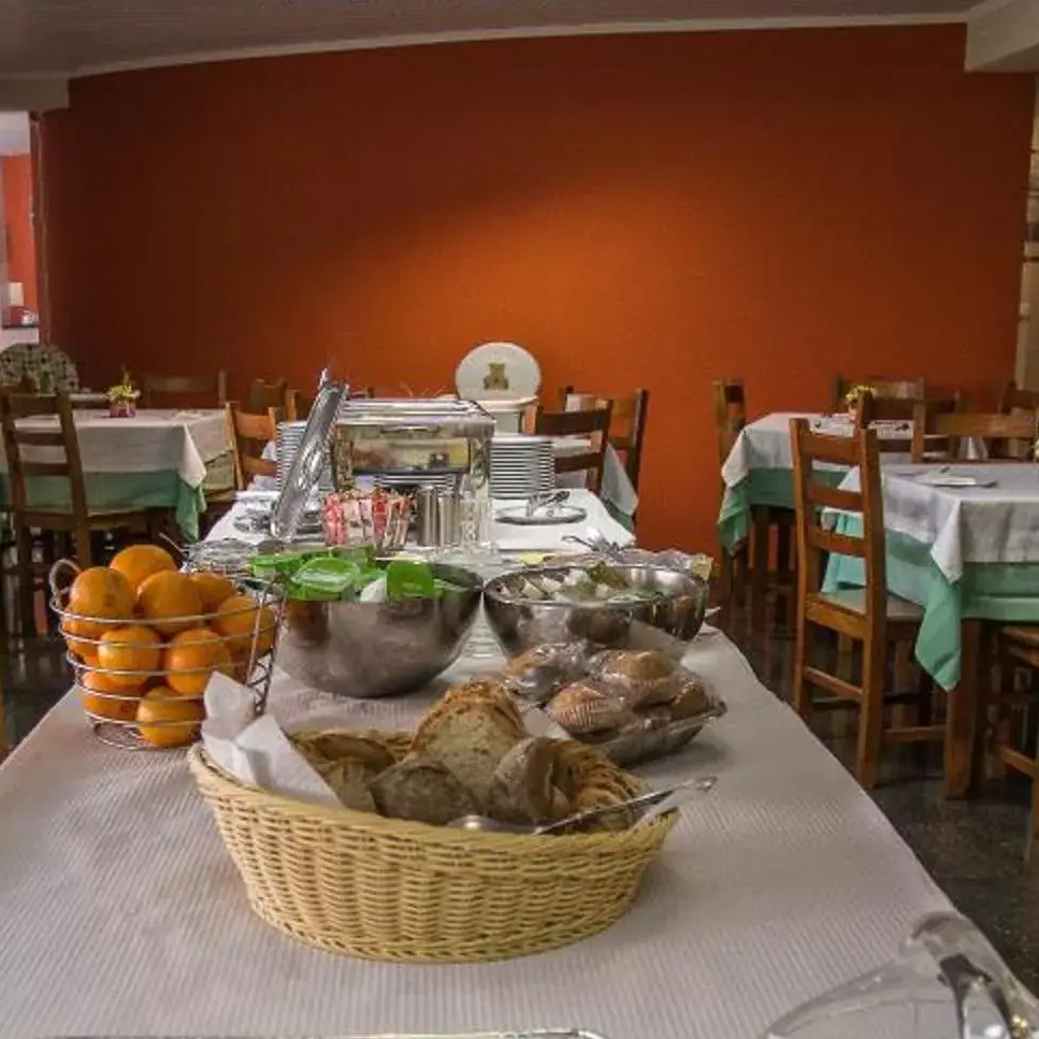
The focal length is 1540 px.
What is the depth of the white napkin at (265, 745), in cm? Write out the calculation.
Edges: (216, 674), (314, 804)
Actual span ≈ 11.7 cm
Span in pixels = √((314 − 216)² + (804 − 674)²) = 163 px
Distance from the camera = focal length × actual span / span in pixels = 1540 × 11.7 / 163 = 110.5 cm
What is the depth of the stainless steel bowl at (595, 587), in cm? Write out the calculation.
Edges: (484, 609), (708, 598)
Actual span ≈ 24.3 cm
Span in pixels = √((708 − 484)² + (609 − 598)²) = 224 px
Distance from the camera = focal length × actual span / span in pixels = 1540 × 24.3 / 224 = 167.1 cm
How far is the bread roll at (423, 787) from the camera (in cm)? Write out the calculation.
Edges: (375, 777), (472, 813)
Actual span ≈ 7.4 cm
Span in pixels = √((472 − 375)² + (813 − 777)²) = 103 px
Distance from the camera = focal length × actual span / span in pixels = 1540 × 7.4 / 103 = 110.6 cm
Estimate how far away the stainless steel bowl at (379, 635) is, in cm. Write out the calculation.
Edges: (276, 652), (475, 620)
Actual span ≈ 20.6 cm
Span in pixels = √((475 − 276)² + (652 − 620)²) = 202 px
Distance from the camera = focal length × actual span / span in pixels = 1540 × 20.6 / 202 = 157.0 cm
